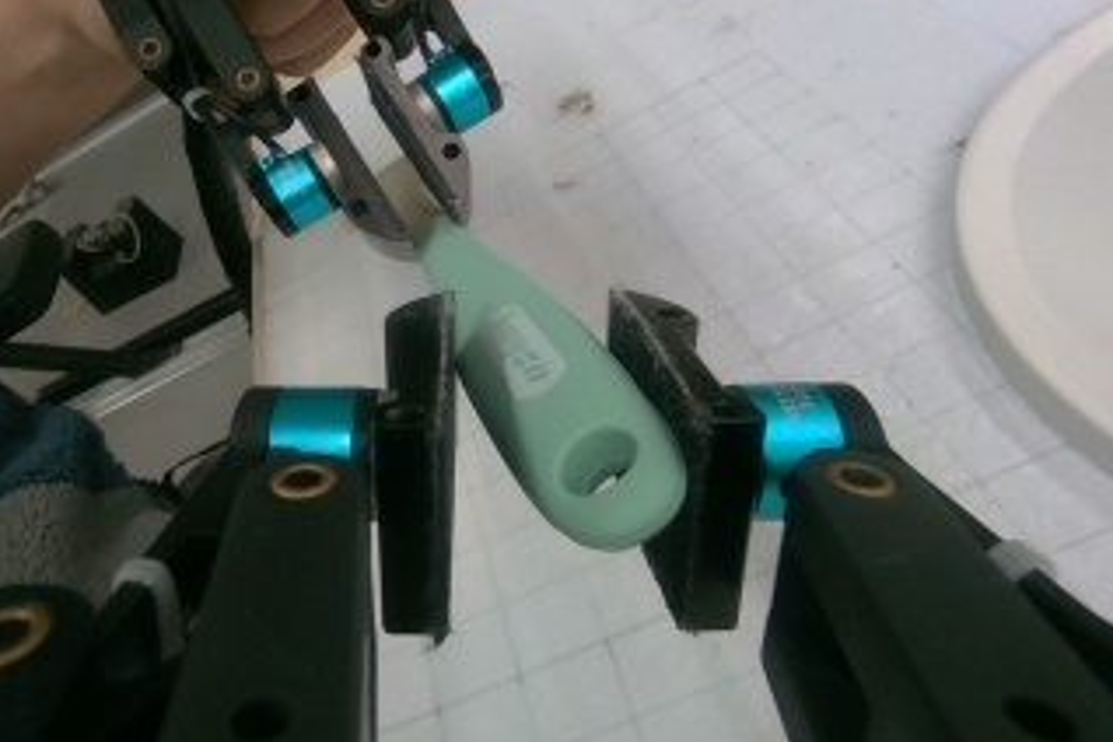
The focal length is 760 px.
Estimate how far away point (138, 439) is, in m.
1.454
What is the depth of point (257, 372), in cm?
32.6
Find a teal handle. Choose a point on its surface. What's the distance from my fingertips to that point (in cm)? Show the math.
Where the fingertips would meet: pixel (516, 371), depth: about 11.2 cm
Teal handle: pixel (572, 421), depth: about 8.0 cm
Ahead = object depth - fingertip depth = 8.0 - 11.2 = -3.2 cm
Right of the fingertips: about 0.3 cm
Down from the fingertips: about 0.3 cm
Distance = sqrt(ahead^2 + right^2 + down^2) = sqrt((-3.2)^2 + 0.3^2 + 0.3^2) = 3.2 cm
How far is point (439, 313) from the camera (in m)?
0.092
